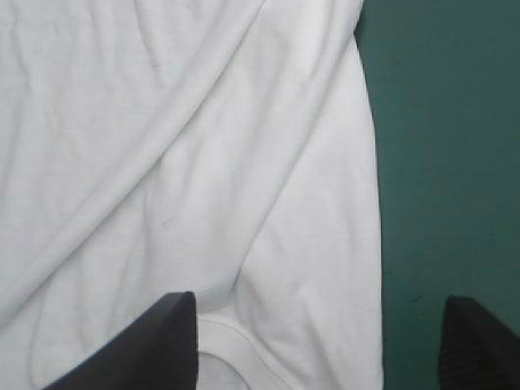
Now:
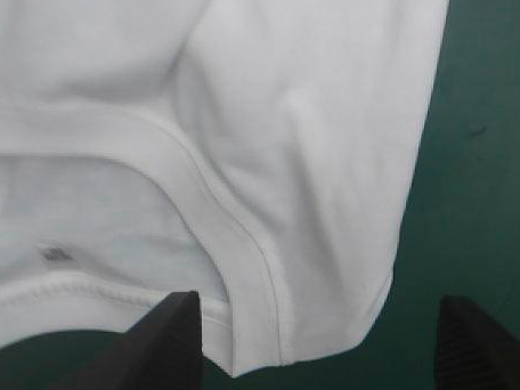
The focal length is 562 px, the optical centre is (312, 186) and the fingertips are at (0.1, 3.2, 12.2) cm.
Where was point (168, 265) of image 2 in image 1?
out of view
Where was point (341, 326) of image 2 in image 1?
out of view
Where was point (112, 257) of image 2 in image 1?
out of view
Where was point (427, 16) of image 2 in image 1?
[369, 234]
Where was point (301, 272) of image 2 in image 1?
out of view
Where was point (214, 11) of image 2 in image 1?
[254, 249]
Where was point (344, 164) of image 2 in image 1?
[338, 326]
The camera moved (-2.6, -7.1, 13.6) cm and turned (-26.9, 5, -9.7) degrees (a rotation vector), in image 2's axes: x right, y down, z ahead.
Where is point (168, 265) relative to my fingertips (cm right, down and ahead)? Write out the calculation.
Same point in image 1: out of view, so can't triangulate
Depth by eye ~ 22.6 cm
Right of the camera = (x - centre x) * depth / focal length = (168 - 312) * 22.6 / 562 = -5.8 cm
Down from the camera = (y - centre y) * depth / focal length = (265 - 186) * 22.6 / 562 = 3.2 cm
From the fingertips = (right, down, depth) - fingertips = (-5.8, 3.2, 22.6) - (0.1, 3.2, 12.2) = (-5.9, 0.0, 10.4) cm
Between the fingers? no
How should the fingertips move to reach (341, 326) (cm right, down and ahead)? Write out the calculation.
Same point in image 1: out of view, so can't triangulate
Depth by eye ~ 22.4 cm
Right of the camera = (x - centre x) * depth / focal length = (341 - 312) * 22.4 / 562 = 1.2 cm
Down from the camera = (y - centre y) * depth / focal length = (326 - 186) * 22.4 / 562 = 5.6 cm
From the fingertips = (right, down, depth) - fingertips = (1.2, 5.6, 22.4) - (0.1, 3.2, 12.2) = (1.1, 2.4, 10.2) cm
Between the fingers? no
